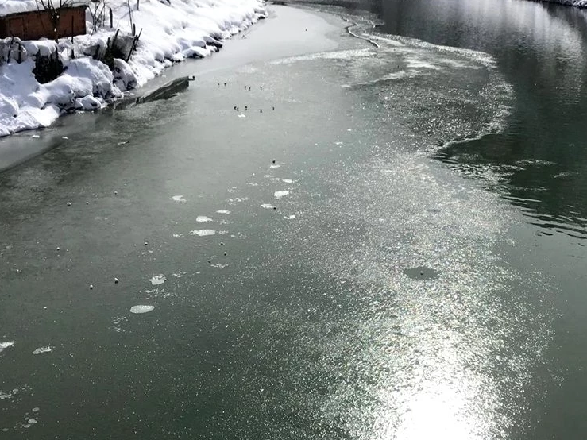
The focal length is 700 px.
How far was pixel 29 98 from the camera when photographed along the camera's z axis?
62.0 ft

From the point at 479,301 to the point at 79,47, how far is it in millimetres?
16530

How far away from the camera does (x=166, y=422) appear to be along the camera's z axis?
7527 millimetres

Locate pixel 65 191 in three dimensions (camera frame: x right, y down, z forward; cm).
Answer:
(-436, -56, 1389)

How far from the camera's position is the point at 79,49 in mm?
21873

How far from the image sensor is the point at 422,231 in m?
11.9

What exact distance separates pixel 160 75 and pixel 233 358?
57.9 ft

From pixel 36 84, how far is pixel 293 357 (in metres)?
14.0

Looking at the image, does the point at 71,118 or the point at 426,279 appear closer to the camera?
the point at 426,279

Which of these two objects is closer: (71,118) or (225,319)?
(225,319)

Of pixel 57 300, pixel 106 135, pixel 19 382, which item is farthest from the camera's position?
pixel 106 135

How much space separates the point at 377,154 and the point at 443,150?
1648mm

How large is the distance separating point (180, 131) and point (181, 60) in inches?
406

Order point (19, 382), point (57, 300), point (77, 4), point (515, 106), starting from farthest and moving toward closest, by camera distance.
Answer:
point (77, 4), point (515, 106), point (57, 300), point (19, 382)

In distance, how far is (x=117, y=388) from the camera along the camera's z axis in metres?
8.06

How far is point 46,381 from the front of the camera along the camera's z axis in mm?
8213

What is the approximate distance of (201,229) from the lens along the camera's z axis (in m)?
12.0

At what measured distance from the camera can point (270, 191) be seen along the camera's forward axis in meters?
13.7

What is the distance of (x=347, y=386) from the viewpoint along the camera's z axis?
7947 mm

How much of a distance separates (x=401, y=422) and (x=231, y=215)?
606cm

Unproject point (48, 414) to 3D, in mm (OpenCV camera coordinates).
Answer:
(-2584, 2065, 7669)

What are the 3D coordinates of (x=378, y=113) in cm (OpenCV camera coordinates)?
(236, -296, 1936)

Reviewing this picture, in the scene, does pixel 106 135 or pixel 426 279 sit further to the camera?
pixel 106 135
